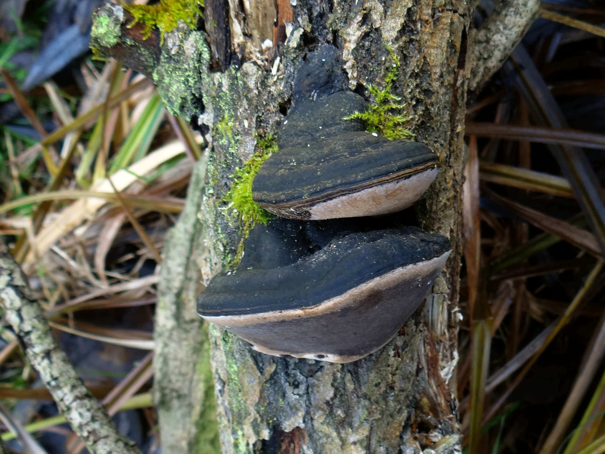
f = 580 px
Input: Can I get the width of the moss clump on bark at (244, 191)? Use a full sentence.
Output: A grasp on the moss clump on bark at (244, 191) requires a jaw opening of about 2.3 cm.
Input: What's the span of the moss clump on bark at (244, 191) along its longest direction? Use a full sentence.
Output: The maximum extent of the moss clump on bark at (244, 191) is roughly 5.8 cm.
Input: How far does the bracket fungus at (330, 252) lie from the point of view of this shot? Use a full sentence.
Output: From where the picture was taken, the bracket fungus at (330, 252) is about 20.7 cm away.
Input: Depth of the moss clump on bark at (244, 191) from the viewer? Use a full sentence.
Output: The z-distance from the camera to the moss clump on bark at (244, 191) is 25.4 cm.
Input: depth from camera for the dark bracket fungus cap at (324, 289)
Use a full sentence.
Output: The camera is separated from the dark bracket fungus cap at (324, 289) by 19.8 cm.
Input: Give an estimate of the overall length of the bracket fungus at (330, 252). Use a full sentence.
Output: In the real world, the longest dimension of the bracket fungus at (330, 252) is about 11.0 cm.
